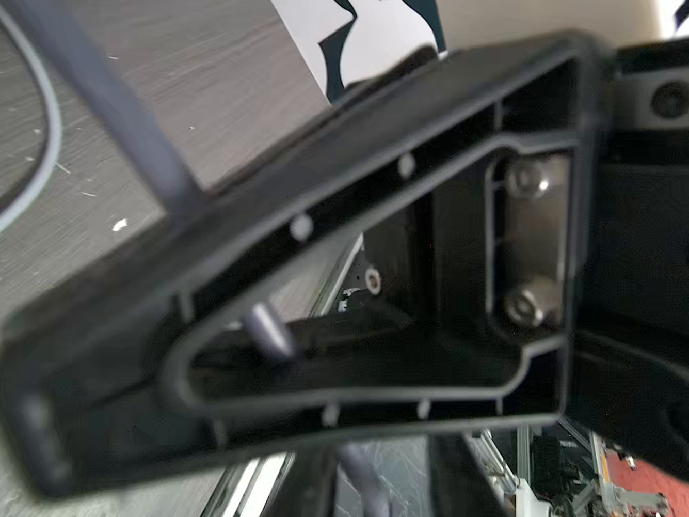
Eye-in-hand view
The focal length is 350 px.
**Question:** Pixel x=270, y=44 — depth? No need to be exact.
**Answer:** 500mm

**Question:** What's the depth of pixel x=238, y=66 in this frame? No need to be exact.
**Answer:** 443mm

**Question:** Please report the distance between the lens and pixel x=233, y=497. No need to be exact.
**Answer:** 68mm

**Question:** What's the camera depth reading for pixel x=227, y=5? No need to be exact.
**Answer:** 444mm

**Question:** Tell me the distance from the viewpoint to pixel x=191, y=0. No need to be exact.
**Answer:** 401mm

